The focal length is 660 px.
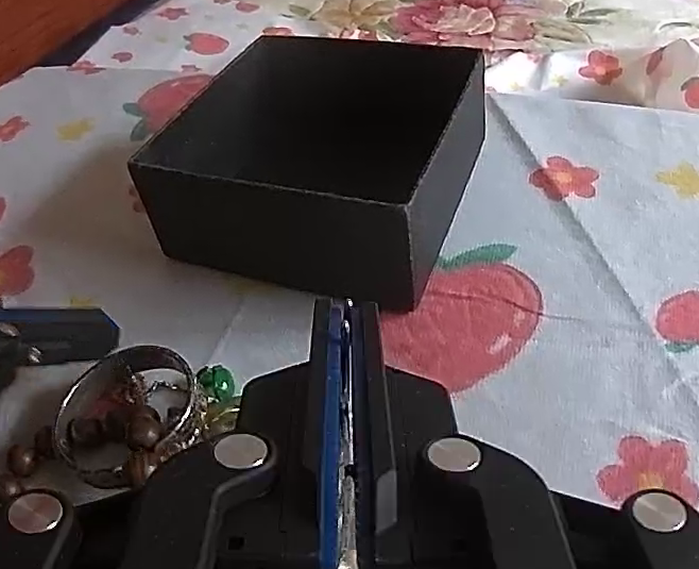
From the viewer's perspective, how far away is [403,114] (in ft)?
1.093

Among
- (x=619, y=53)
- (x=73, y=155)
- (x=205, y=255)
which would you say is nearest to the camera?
(x=205, y=255)

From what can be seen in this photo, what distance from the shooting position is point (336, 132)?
1.157 feet

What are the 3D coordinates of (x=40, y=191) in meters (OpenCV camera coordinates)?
(-0.187, -0.050, 0.363)

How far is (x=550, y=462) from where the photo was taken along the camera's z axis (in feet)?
0.694

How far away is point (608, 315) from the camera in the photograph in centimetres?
25.1

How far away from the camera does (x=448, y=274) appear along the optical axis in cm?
28.0

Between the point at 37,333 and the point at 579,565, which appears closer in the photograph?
the point at 579,565

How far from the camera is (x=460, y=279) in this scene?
27.7 cm

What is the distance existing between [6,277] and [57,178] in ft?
0.286

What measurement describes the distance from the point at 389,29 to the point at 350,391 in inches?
42.39

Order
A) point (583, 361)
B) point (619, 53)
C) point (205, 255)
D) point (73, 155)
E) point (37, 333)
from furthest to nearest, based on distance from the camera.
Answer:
point (619, 53) → point (73, 155) → point (205, 255) → point (583, 361) → point (37, 333)

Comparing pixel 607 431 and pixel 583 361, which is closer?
pixel 607 431

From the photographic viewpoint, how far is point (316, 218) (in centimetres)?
24.5

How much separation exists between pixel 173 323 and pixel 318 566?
0.714ft

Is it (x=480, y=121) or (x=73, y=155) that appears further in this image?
(x=73, y=155)

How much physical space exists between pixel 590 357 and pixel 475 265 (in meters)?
0.068

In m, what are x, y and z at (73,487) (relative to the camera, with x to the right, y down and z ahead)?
(-0.102, 0.080, 0.224)

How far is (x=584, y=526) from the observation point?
0.077 m

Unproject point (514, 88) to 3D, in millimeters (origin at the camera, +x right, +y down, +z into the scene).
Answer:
(234, -269, 870)

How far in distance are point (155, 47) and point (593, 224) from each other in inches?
35.86

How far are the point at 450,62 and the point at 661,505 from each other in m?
0.273

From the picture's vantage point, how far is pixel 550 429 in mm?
221
